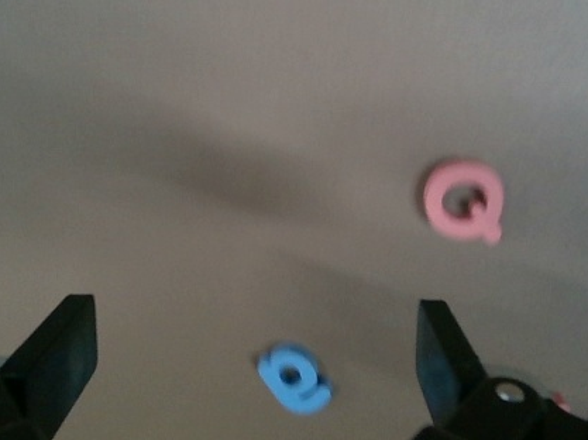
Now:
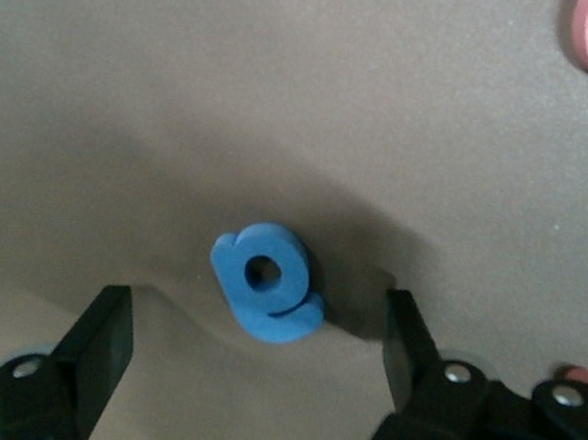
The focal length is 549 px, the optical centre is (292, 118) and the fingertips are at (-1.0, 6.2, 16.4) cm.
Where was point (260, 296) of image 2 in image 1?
[291, 388]
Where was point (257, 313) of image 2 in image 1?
[291, 398]
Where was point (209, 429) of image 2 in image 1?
out of view
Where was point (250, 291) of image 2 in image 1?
[285, 386]
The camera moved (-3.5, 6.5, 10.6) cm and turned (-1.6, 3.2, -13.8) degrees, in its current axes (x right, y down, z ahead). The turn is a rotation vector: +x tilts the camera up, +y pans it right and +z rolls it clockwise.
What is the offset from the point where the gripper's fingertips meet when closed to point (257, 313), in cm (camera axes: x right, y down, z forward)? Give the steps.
Match in image 1: (291, 398)
Lens distortion: small
With the camera's turn undone = (291, 398) rotated by (1.6, -3.2, 13.8) degrees = (196, 369)
Parallax in x = 196 − 257 = -61 px
Pixels from centre = 196 − 292 = -96 px
Depth = (focal length × move right − pixels from centre × move ahead) / parallax = (549 × (-3.5) − (-96) × 10.6) / (-61) = (-1921.5 − (-1017.6)) / (-61) = -903.9 / (-61) = 14.8 cm
Right of the camera = (x − centre x) × depth / focal length = (257 − 292) × 14.8 / 549 = -0.9 cm
Down from the camera = (y − centre y) × depth / focal length = (313 − 118) × 14.8 / 549 = 5.3 cm
Offset = (right, down, depth) − fingertips = (-0.9, 5.3, 14.8) − (-1.0, 6.2, 16.4) = (0.1, -0.9, -1.6) cm
Between the fingers? maybe
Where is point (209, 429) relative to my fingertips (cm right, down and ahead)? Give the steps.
Match in image 1: out of view, so can't triangulate
Depth ≈ 16.4 cm
Right of the camera = (x − centre x) × depth / focal length = (209 − 292) × 16.4 / 549 = -2.5 cm
Down from the camera = (y − centre y) × depth / focal length = (429 − 118) × 16.4 / 549 = 9.3 cm
Offset = (right, down, depth) − fingertips = (-2.5, 9.3, 16.4) − (-1.0, 6.2, 16.4) = (-1.5, 3.1, 0.0) cm
Between the fingers? no
